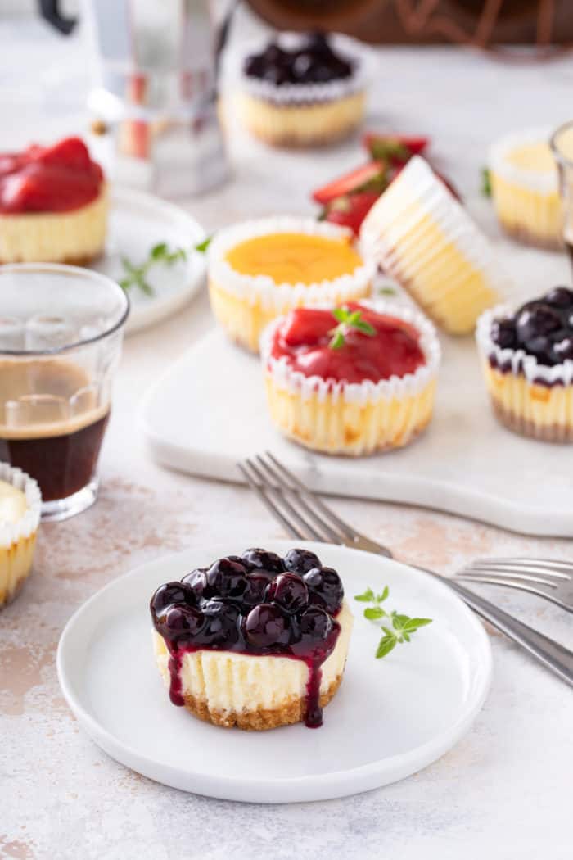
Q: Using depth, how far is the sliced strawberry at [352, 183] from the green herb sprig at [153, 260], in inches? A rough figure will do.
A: Approximately 5 inches.
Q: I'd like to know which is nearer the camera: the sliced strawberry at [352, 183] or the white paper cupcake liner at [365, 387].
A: The white paper cupcake liner.
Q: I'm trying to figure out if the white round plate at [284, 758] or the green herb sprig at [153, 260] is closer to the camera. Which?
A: The white round plate.
